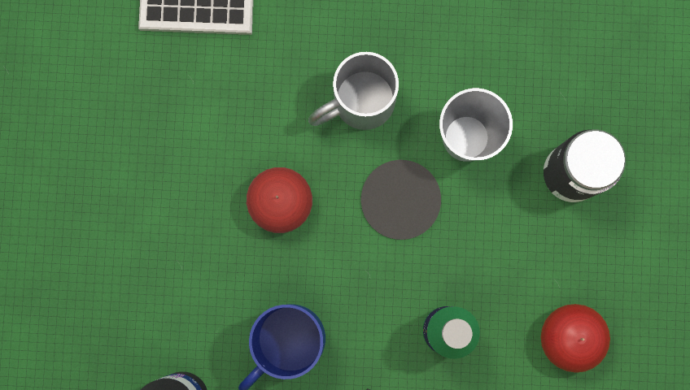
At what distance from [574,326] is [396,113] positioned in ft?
1.030

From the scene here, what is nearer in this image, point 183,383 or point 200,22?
point 183,383

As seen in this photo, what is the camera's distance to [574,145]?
1213 millimetres

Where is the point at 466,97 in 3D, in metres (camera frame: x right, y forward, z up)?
(0.132, 1.266, 0.105)

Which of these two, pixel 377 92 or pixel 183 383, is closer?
pixel 183 383

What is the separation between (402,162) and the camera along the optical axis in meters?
1.341

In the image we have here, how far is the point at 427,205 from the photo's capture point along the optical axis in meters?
1.336

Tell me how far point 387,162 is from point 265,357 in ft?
0.858

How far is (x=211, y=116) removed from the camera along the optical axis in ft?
4.432

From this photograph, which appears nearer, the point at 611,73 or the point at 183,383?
the point at 183,383

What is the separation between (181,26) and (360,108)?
227mm

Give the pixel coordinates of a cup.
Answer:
[475, 125]

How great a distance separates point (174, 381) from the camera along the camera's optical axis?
3.916 feet

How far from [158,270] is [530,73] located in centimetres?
48.4

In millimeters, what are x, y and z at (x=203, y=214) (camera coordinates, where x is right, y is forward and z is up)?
(-163, 1341, -22)

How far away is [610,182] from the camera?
120.9 cm

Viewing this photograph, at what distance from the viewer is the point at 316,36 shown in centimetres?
135.8

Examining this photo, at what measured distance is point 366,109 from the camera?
4.417 ft
